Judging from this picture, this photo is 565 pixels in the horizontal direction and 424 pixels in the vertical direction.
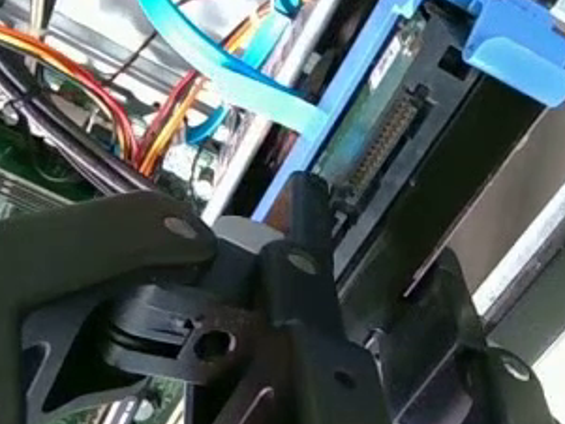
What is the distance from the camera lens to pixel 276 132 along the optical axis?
0.21 metres

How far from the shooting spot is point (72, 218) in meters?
0.10

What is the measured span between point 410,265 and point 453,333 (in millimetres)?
27

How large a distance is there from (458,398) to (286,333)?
0.153ft

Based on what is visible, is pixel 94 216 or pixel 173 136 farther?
pixel 173 136

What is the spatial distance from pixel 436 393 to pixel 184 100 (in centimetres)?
18.5

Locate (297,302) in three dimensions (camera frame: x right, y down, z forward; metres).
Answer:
(0.002, 0.013, 0.107)

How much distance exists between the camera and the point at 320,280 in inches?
4.61

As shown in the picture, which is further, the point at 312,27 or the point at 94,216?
the point at 312,27

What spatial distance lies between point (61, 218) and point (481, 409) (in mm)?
70

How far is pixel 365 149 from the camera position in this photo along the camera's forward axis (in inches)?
6.39

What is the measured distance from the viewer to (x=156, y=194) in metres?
0.12

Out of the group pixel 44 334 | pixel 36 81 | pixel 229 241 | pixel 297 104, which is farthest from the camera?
pixel 36 81

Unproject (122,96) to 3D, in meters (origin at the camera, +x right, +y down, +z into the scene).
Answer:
(-0.075, -0.054, 0.362)

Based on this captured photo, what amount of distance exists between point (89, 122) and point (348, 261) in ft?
0.64

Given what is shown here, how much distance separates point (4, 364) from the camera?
0.07 m

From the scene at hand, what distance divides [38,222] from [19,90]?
19.9cm

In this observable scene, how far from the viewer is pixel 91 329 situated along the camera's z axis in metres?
0.11

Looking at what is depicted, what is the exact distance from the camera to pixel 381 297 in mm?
166

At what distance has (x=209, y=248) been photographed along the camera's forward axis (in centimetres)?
11.5

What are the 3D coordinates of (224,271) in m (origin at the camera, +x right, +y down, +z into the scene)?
(-0.009, 0.009, 0.118)

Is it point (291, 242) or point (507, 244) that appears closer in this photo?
point (291, 242)

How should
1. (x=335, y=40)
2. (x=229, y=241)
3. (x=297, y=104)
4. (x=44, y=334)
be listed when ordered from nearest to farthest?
(x=44, y=334), (x=229, y=241), (x=297, y=104), (x=335, y=40)
